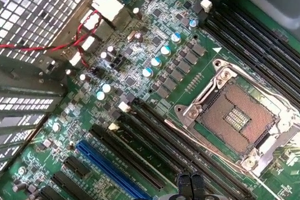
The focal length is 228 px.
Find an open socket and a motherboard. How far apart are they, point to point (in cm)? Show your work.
Open socket: at (234, 117), depth ≈ 21.2 cm
Motherboard: at (162, 78), depth ≈ 21.6 cm
Offset in the image plane ≈ 7.7 cm
Depth offset = 21.6 − 21.2 = 0.4 cm
Straight-line distance = √(offset in the image plane² + depth offset²) = √(7.7² + 0.4²) = 7.7 cm
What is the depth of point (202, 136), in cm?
21.5
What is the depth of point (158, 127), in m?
0.217
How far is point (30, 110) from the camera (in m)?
0.192
